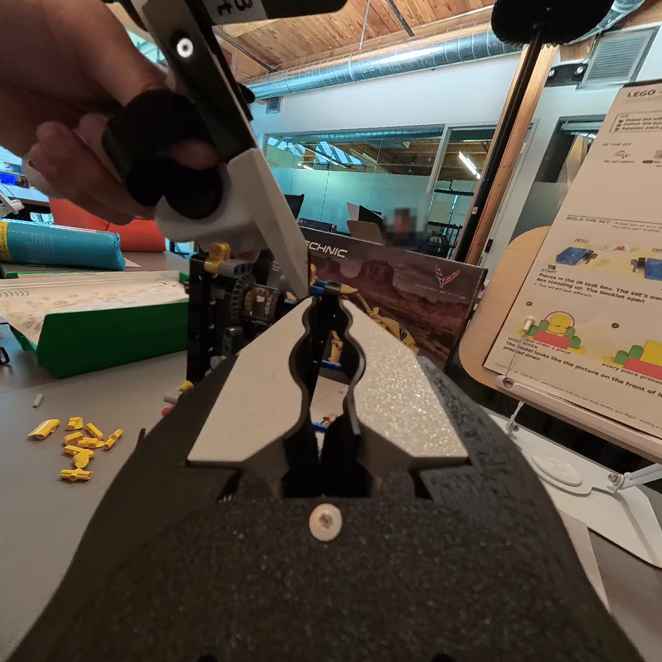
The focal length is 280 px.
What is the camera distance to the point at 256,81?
4.181 metres

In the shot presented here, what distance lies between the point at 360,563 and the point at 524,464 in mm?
43

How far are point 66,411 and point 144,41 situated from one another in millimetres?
5883

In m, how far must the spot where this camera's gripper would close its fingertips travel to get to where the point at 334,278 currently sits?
0.343

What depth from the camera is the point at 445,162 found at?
361.4 centimetres

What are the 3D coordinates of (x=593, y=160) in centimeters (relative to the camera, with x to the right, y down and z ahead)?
(35.7, -23.2, 37.7)

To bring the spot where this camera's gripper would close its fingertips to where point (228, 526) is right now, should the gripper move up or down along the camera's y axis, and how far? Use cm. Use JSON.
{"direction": "down", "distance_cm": 5.0}

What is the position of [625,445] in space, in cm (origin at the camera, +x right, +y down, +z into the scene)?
(31.6, 12.3, 29.8)

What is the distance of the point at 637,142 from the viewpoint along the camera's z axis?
0.359 meters

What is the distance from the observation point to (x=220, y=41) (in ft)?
13.782

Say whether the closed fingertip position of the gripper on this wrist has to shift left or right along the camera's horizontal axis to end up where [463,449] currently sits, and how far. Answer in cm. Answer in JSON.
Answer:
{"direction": "right", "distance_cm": 3.2}

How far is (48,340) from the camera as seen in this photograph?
359 millimetres

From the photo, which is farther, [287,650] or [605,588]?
[605,588]

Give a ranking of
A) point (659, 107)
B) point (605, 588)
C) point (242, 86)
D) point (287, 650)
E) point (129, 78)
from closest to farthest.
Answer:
point (287, 650), point (129, 78), point (605, 588), point (659, 107), point (242, 86)

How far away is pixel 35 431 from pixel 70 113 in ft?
1.092

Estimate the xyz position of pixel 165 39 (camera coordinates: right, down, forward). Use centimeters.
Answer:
(-5.9, -10.4, 9.9)

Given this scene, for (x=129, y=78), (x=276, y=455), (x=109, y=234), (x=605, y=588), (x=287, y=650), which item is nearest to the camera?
(x=287, y=650)

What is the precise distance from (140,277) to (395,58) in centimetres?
363.4

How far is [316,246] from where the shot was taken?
1.646 ft

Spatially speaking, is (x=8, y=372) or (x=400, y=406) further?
(x=8, y=372)

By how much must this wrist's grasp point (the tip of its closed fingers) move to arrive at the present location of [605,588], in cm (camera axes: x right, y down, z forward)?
(26.8, 26.5, 11.7)

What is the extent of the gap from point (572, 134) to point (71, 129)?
4.350 metres

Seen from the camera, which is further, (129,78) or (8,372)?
(8,372)

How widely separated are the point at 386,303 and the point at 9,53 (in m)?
0.399

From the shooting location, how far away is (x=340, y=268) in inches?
18.87

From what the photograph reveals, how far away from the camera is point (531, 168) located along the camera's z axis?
299.0 centimetres

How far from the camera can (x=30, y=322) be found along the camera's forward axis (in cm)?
39.6
